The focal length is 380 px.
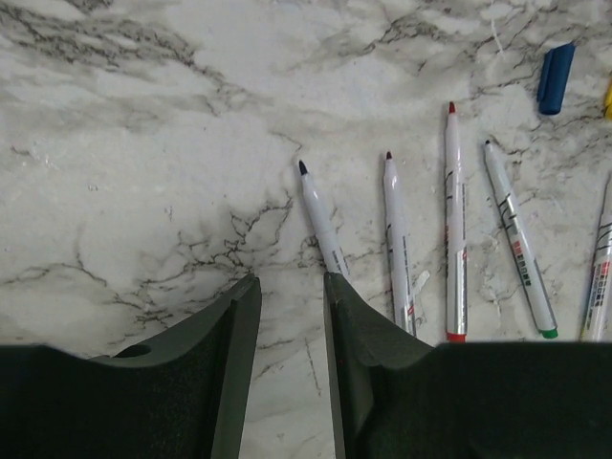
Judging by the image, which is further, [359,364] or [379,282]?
[379,282]

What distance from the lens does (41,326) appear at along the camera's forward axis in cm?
15.1

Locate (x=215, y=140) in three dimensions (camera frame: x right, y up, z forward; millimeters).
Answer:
(-43, 43, 169)

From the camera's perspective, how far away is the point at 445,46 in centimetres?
20.6

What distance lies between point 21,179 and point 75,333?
0.215 feet

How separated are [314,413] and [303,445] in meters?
0.02

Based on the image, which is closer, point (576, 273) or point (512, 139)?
point (512, 139)

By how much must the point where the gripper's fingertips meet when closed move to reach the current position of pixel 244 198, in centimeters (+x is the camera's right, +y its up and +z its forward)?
(-2.3, 3.5, 2.6)

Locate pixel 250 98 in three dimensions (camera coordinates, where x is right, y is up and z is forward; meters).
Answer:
(-0.028, 0.063, 0.174)

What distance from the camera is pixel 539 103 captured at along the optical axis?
228mm

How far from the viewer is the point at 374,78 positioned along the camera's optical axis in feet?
0.63

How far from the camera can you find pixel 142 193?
0.16 metres

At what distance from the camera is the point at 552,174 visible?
0.774ft

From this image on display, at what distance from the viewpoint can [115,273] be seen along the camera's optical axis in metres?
0.16

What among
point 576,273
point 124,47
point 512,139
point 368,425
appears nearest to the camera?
point 368,425

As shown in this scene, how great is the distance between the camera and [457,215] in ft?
0.67

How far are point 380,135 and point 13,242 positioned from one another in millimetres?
171

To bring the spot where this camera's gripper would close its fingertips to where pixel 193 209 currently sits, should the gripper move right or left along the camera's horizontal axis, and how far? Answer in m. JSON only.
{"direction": "left", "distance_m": 0.045}

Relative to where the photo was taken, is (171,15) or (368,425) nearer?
(368,425)

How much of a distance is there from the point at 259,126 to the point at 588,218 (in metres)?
0.23

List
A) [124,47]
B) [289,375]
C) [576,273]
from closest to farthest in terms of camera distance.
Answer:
[124,47]
[289,375]
[576,273]

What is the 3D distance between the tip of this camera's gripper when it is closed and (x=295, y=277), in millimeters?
36

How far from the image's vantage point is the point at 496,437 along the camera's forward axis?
0.095 feet

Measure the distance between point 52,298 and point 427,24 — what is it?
0.741 ft

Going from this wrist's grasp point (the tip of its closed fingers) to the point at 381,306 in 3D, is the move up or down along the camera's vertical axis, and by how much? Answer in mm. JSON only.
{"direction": "down", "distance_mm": 20}

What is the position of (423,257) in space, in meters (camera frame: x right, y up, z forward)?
(0.063, -0.013, 0.208)

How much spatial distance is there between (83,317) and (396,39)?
0.20m
